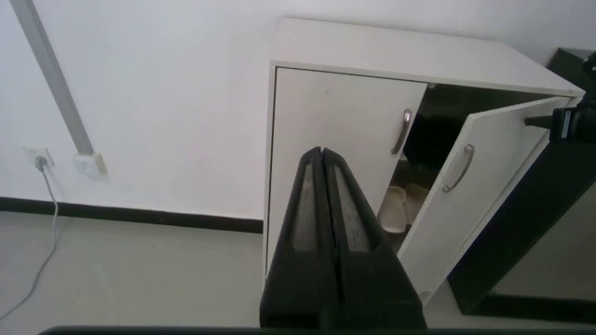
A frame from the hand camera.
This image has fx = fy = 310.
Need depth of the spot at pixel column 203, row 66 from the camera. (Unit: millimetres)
842 mm.
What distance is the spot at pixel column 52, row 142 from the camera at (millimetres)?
1021 mm.
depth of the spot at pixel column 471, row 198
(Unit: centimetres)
65.9 cm.
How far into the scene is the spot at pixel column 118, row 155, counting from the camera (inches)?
41.1 in.
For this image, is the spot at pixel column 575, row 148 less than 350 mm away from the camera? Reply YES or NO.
NO.
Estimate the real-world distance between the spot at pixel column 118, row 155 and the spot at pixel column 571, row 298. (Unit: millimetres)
1634 mm.
